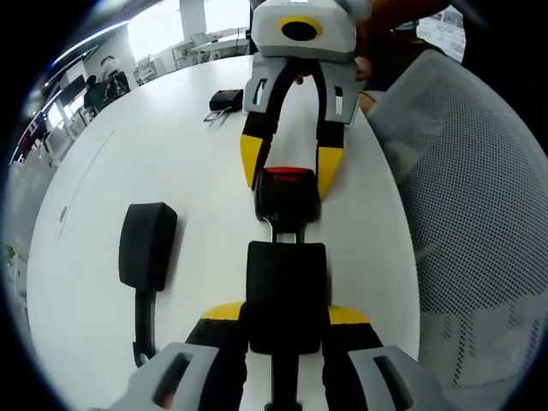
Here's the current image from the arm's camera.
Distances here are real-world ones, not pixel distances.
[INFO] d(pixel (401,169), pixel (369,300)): 16.7 centimetres
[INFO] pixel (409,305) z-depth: 12.2 centimetres
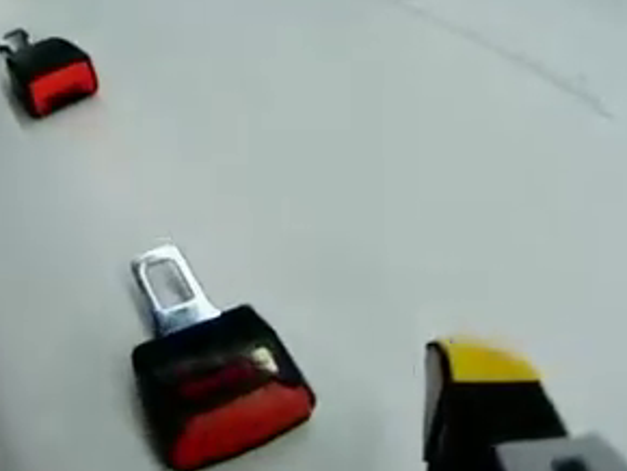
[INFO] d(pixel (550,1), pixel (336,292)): 56.5 centimetres
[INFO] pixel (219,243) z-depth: 20.2 centimetres
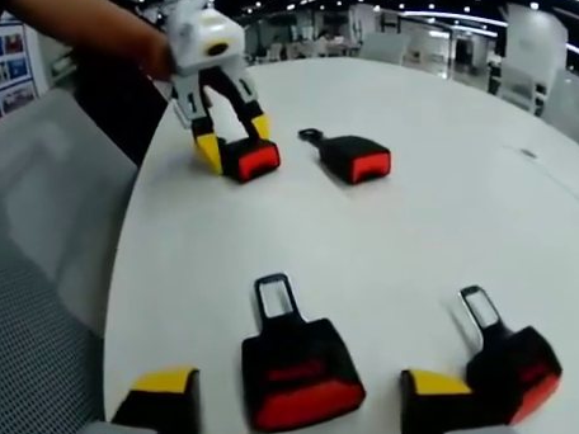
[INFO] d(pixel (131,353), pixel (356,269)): 15.5 centimetres
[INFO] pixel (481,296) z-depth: 13.1 centimetres
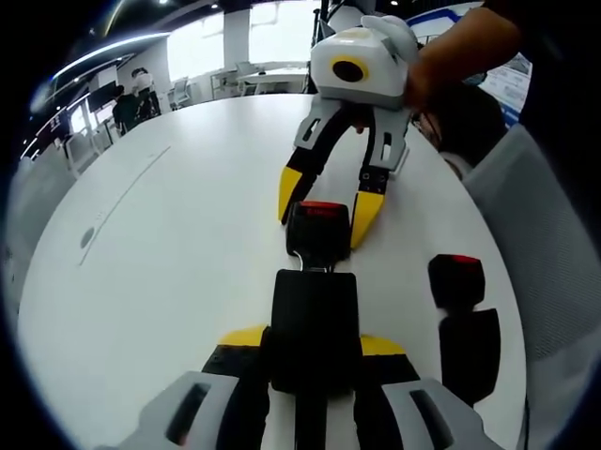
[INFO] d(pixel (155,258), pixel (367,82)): 24.0 centimetres
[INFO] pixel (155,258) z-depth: 15.0 centimetres
